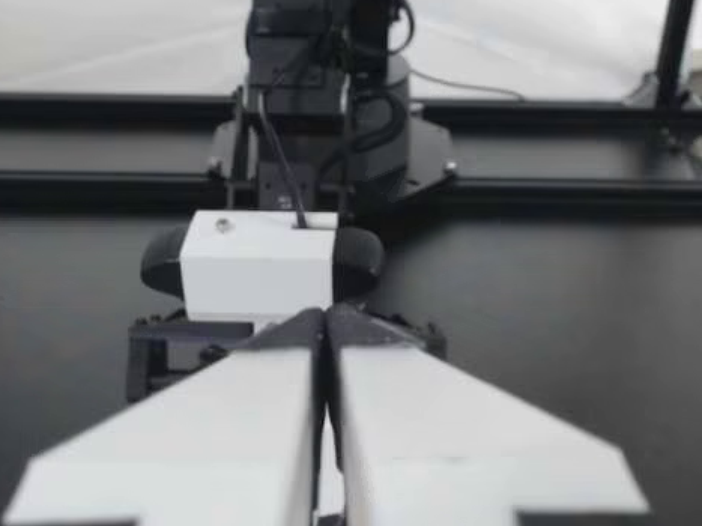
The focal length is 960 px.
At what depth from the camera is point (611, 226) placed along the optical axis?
2.408 ft

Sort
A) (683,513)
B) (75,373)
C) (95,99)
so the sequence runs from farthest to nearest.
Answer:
(95,99) → (75,373) → (683,513)

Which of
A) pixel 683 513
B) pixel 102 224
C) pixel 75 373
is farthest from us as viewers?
pixel 102 224

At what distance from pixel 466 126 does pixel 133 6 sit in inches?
14.60

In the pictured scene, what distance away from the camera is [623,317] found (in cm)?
63.0

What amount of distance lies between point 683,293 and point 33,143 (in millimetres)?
560

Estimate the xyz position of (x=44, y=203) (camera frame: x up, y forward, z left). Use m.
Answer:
(0.047, 0.756, 0.242)

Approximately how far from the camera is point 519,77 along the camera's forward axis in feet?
3.250

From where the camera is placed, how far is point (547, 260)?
0.690 metres

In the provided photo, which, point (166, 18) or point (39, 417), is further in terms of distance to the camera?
point (166, 18)

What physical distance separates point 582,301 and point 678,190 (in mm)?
173

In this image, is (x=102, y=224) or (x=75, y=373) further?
(x=102, y=224)

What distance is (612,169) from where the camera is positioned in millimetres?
820

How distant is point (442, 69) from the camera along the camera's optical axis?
100.5cm

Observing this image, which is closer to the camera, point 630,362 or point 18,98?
point 630,362

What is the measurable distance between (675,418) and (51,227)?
18.20 inches

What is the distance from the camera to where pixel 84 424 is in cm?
53.5

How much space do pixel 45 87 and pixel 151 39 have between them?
120 millimetres

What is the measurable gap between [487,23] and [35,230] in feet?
1.747

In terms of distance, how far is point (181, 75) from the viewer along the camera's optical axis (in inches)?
38.89

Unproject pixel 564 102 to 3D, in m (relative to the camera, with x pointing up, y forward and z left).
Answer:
(0.150, 0.904, -0.199)

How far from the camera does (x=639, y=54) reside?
94.0 centimetres

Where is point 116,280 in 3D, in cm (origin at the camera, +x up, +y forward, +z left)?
(-1.2, 66.2, 16.2)
